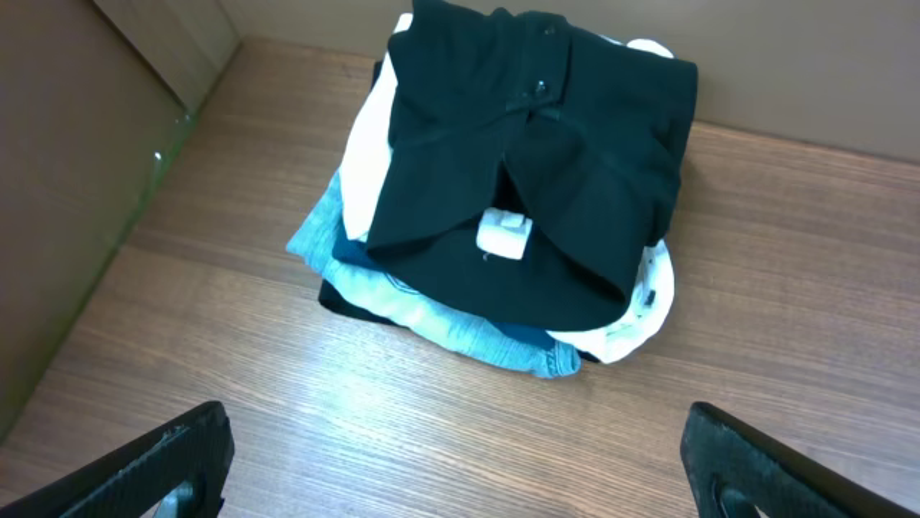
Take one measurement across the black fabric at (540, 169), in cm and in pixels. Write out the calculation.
Actual size ≈ 18.2 cm
Endpoints: (393, 147), (677, 191)
Apparent size = √((677 - 393)² + (191 - 147)²) = 287 px
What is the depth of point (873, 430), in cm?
35.6
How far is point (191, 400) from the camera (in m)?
0.402
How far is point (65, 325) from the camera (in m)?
0.437
